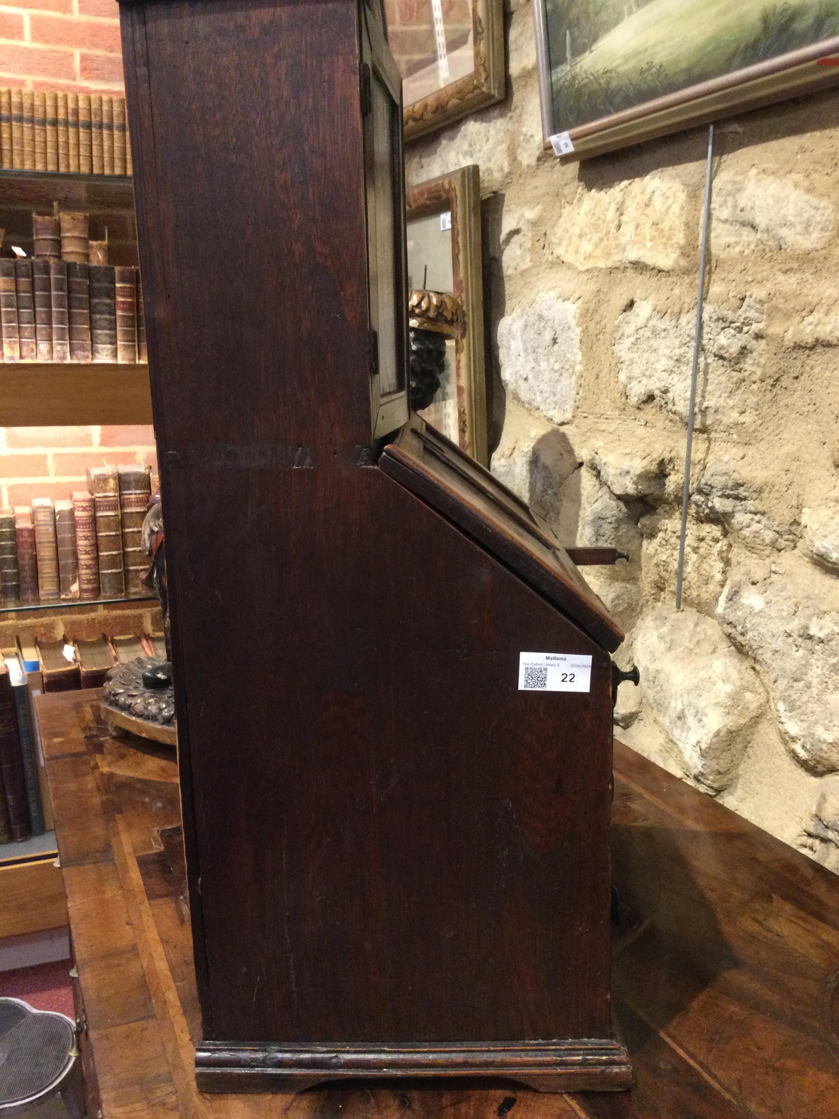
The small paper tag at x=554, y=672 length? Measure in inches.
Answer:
2.1 in
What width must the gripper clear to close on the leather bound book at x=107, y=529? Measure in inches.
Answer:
1.5 in
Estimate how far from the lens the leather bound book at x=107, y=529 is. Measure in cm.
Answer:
208.9 cm
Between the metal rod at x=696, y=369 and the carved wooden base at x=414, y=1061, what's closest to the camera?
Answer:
The carved wooden base
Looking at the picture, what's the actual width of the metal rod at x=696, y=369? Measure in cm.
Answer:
0.5 cm
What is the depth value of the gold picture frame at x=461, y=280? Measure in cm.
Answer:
166.9 cm
